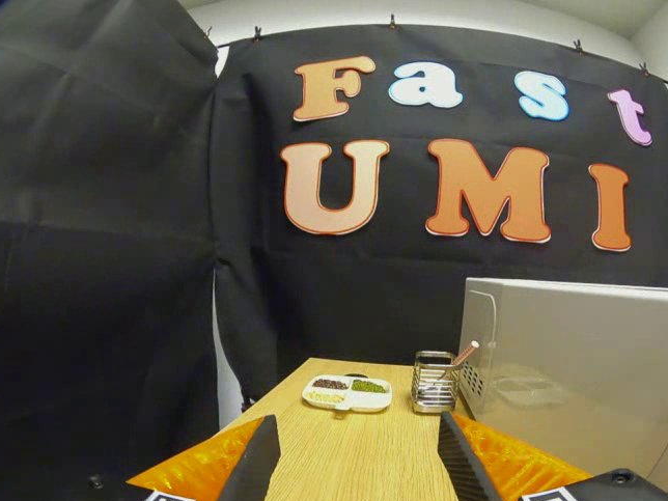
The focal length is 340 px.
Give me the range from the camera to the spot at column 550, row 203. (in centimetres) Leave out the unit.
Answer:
80.9
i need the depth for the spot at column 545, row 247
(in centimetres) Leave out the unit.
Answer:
80.6
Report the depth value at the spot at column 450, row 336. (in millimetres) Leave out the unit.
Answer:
850
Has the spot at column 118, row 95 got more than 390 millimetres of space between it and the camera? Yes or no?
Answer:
yes
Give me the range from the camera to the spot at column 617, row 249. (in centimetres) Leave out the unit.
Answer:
74.7
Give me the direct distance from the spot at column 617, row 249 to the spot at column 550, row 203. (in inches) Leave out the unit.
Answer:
11.4
